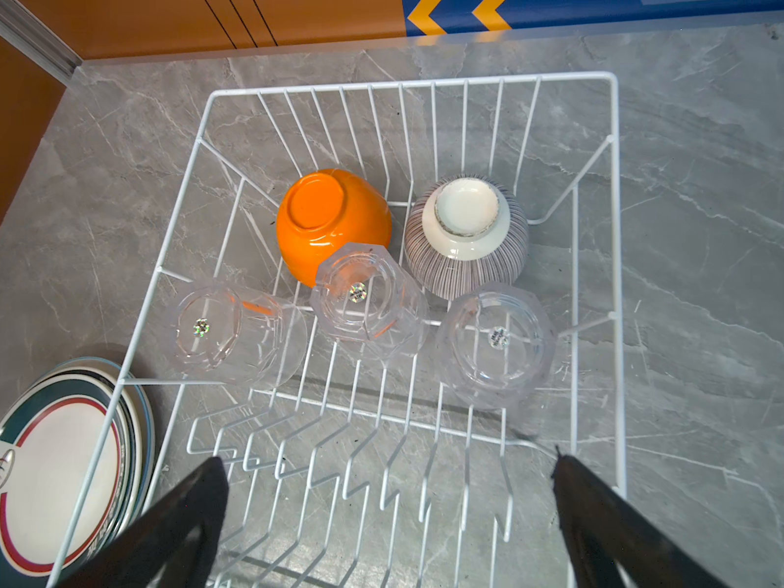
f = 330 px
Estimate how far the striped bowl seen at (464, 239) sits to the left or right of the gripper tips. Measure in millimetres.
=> right: 60
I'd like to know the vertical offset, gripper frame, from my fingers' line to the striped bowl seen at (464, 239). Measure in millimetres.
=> up: 4
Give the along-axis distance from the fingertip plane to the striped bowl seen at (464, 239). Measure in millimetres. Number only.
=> 177
